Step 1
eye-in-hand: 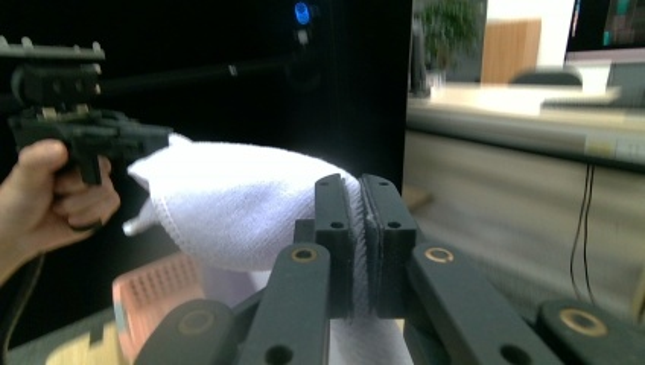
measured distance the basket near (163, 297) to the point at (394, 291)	68.1 cm
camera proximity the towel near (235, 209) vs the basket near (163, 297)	The towel
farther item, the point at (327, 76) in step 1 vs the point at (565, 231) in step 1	The point at (565, 231) in step 1
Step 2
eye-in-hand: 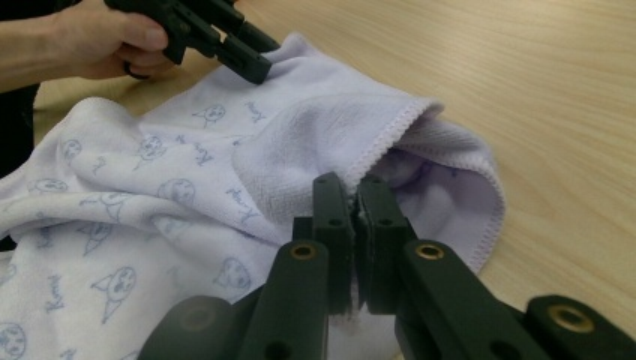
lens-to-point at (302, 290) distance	5.9 cm
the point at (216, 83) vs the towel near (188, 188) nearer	The towel near (188, 188)
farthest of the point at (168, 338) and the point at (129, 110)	The point at (129, 110)
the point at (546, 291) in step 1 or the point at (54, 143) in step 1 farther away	The point at (546, 291) in step 1
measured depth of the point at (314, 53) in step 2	27.3 cm
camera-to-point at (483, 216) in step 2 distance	13.4 cm
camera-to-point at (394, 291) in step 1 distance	8.0 cm
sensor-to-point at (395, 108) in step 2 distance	12.3 cm
